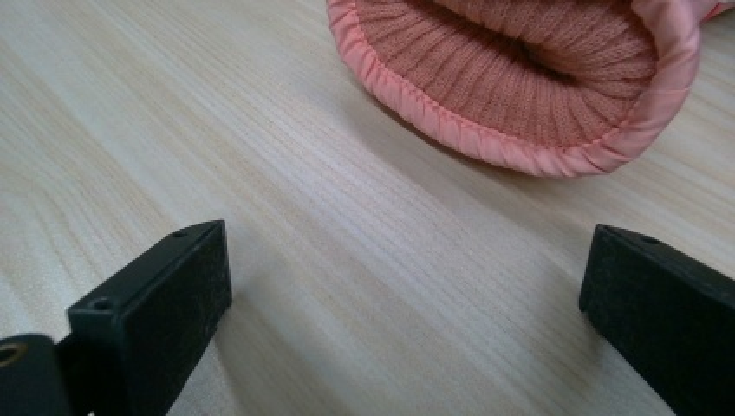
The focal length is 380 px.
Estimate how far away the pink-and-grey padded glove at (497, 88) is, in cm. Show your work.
Physical size ≈ 7.8 cm
Edge pixels: (366, 88), (689, 88)
Size in the image = 689 − 366 = 323 px
Distance = focal length × physical size ÷ size in the image = 380 × 7.8 ÷ 323 = 9.2 cm
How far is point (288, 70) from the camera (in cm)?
13.6
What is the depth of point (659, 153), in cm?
11.9
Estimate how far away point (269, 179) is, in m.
0.115
